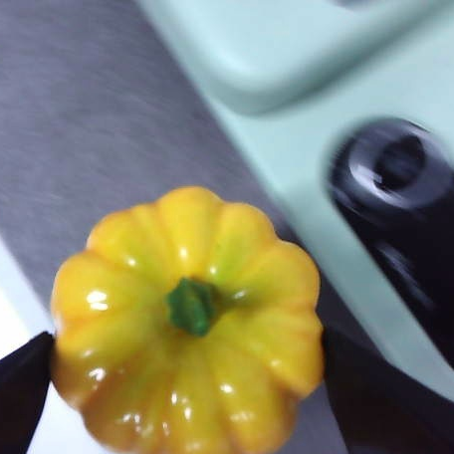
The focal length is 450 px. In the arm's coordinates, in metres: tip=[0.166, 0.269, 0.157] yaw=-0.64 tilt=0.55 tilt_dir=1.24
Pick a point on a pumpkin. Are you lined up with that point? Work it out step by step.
Pumpkin: pixel (188, 324)
Spot straight below the gripper: (189, 345)
Offset right in the picture ≈ 0.003 m
Offset up in the picture ≈ 0.006 m
Picture right, in the arm's axes = (cos(yaw), sin(yaw)) = (cos(-0.64), sin(-0.64)) = (0.802, -0.597)
Picture up, in the arm's axes = (-sin(yaw), cos(yaw)) = (0.597, 0.802)
Move = offset right × picture right + offset up × picture up = 0.003 × (0.802, -0.597) + 0.006 × (0.597, 0.802) = (0.006, 0.003) m
Goal = tip + move = (0.166, 0.269) + (0.006, 0.003) = (0.172, 0.272) m
Length of the move = √(0.006² + 0.003²) = 0.007 m
Lined up (within 0.02 m)? 0.007 < 0.02, so yes
